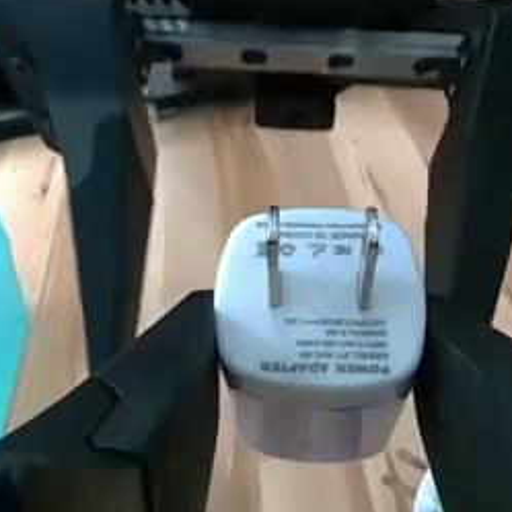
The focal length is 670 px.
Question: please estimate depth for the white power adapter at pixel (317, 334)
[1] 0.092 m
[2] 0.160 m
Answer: 1

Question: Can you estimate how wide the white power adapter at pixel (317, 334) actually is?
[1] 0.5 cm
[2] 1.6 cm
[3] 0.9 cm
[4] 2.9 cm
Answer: 4

